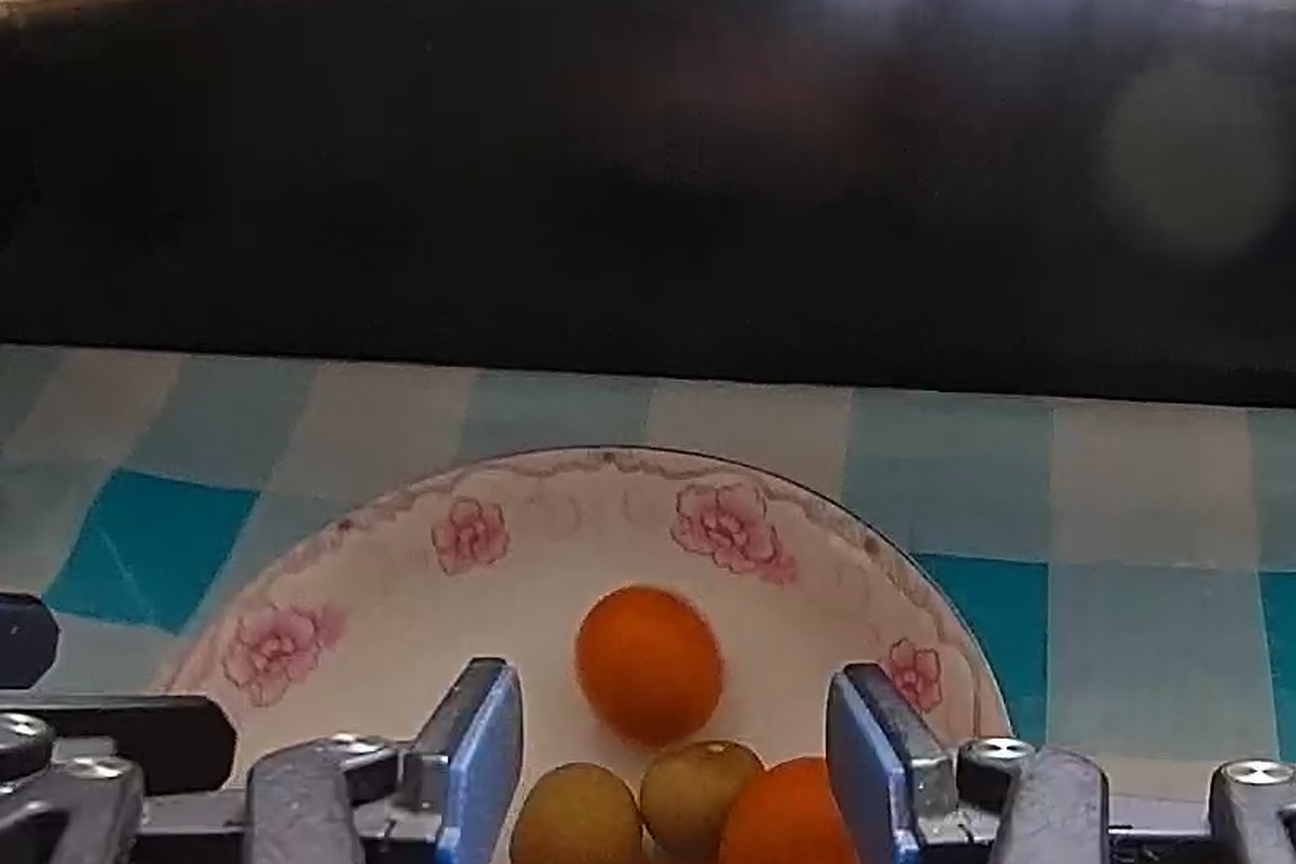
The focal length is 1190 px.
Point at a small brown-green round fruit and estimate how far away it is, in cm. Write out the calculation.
Location: (685, 799)
Opposite edges: (662, 849), (719, 741)
Apparent size = √((719 − 662)² + (849 − 741)²) = 122 px
Actual size ≈ 2.5 cm
Distance from the camera = focal length × actual size ÷ apparent size = 1190 × 2.5 ÷ 122 = 24.4 cm
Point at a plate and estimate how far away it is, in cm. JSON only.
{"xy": [359, 628], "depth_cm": 28.0}
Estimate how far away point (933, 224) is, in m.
0.294
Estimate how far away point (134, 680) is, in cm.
29.3
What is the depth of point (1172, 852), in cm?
8.8
